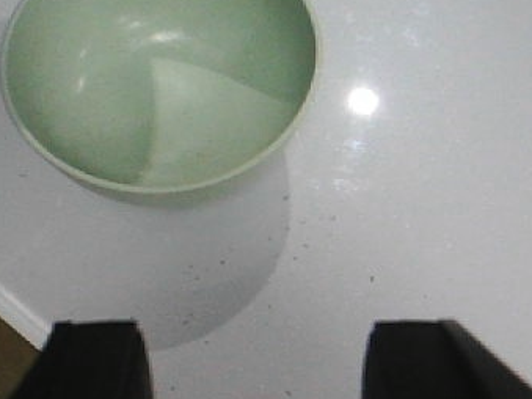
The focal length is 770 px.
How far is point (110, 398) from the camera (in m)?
0.095
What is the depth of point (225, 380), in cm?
32.1
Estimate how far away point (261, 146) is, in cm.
34.3
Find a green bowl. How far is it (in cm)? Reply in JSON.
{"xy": [157, 65], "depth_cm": 37.7}
